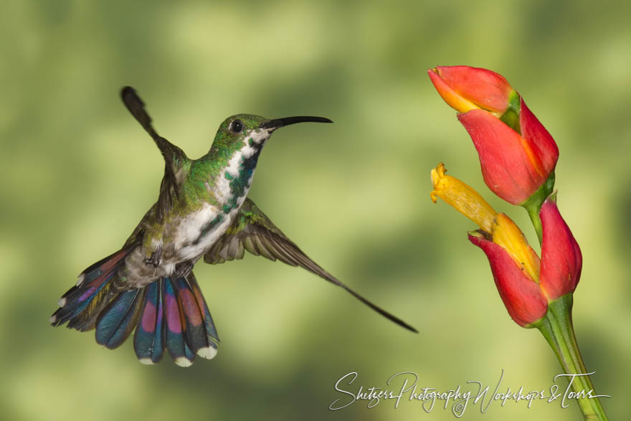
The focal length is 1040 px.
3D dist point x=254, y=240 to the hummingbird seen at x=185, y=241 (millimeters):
45
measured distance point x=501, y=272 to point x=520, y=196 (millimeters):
23
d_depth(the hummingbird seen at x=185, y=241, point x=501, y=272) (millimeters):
52
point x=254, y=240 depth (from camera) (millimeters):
399
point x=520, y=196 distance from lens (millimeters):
309
